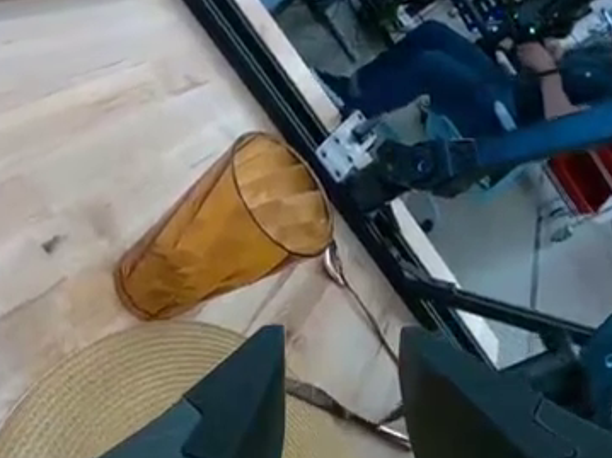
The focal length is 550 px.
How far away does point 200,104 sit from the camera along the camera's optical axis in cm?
59.7

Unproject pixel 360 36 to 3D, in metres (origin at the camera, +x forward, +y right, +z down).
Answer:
(3.338, 0.320, -1.140)

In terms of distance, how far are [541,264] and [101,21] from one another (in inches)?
146.65

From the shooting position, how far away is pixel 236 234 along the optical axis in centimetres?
32.3

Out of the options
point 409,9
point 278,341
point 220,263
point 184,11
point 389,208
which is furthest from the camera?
point 409,9

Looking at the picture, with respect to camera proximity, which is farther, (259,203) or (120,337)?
(120,337)

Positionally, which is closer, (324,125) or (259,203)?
(259,203)

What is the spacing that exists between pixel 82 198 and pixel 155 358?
139 mm

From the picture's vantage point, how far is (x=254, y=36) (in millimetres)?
719

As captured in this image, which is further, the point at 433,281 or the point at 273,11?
the point at 273,11

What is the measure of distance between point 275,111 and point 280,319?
279mm

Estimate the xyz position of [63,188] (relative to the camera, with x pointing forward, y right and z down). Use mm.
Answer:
(421, -187, -32)

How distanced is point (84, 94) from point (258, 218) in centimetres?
24.0

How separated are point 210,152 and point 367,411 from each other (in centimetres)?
31.6

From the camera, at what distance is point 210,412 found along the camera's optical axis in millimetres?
67

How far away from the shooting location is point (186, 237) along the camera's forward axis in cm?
34.2

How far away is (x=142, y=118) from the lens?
0.521 meters

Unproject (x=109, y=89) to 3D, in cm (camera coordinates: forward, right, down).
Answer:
(50.6, -18.0, -12.8)

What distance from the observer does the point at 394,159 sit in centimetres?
67.2

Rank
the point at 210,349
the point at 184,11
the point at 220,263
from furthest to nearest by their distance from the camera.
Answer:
the point at 184,11
the point at 210,349
the point at 220,263

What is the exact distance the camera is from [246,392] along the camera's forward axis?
73mm

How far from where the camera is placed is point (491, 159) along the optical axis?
613mm

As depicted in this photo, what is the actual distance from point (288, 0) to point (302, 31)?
1.588ft
